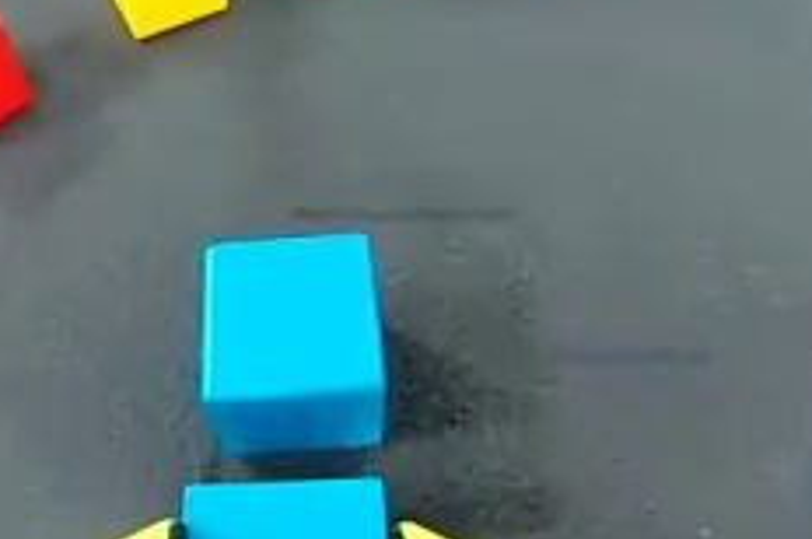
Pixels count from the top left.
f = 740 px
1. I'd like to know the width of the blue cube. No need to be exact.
~0.03 m
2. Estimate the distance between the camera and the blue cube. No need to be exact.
~0.12 m
